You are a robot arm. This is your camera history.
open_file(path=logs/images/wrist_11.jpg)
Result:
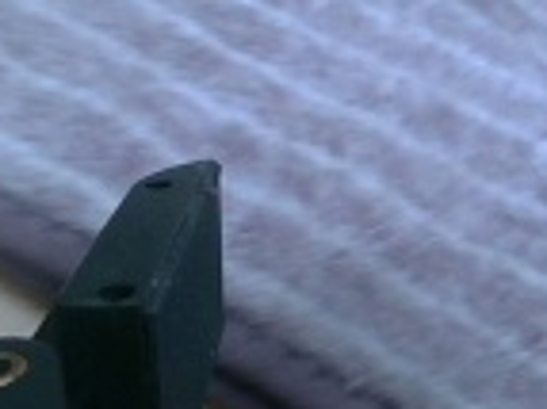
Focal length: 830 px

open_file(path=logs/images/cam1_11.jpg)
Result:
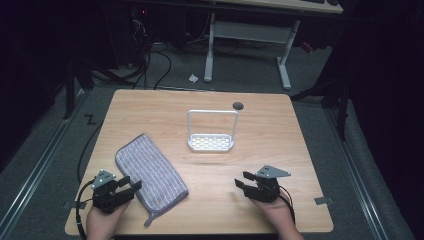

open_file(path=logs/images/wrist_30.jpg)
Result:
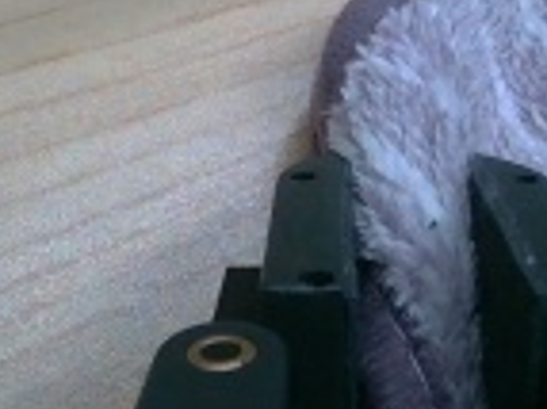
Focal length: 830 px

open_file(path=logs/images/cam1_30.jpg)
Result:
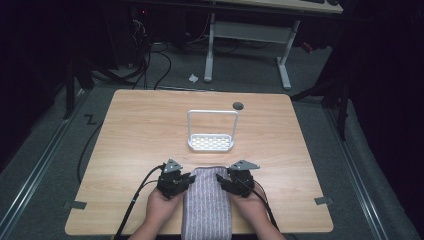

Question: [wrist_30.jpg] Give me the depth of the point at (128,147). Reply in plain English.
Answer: It's 12.0 cm away.

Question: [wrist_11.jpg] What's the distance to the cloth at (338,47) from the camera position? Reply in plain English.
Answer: Roughly 17.9 cm.

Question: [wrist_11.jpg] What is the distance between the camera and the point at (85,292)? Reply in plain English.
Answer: It's 7.4 cm away.

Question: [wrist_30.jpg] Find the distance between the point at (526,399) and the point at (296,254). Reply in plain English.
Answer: Best guess: 2.5 cm.

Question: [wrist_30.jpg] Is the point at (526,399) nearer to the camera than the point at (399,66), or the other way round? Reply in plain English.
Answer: The point at (526,399) is closer.

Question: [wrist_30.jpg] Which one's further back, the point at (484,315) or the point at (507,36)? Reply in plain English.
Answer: That's the point at (507,36).

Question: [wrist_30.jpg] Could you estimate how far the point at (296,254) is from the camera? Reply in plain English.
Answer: It's 7.9 cm away.

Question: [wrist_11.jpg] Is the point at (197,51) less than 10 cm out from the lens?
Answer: no

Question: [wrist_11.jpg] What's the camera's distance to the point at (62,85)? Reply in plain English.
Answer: The point at (62,85) sits about 15.8 cm away.

